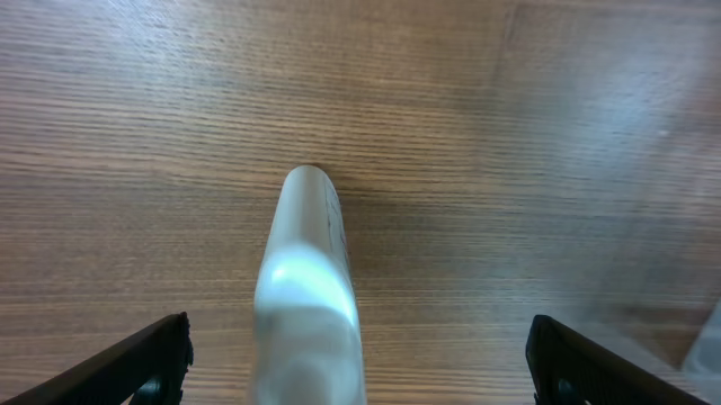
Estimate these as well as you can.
So how far away from us is the surface at (197, 164) in this picture (meters)?

0.182

How much extra depth does the surface at (193, 228) have over the surface at (127, 79) (meters)?

0.029

What's the camera depth reading for the surface at (537, 135) (meters)?

0.192

Let me know whether the surface at (569, 291) is farther from the camera than 0.1 meters. Write 1 for yes and 0 for no.

1

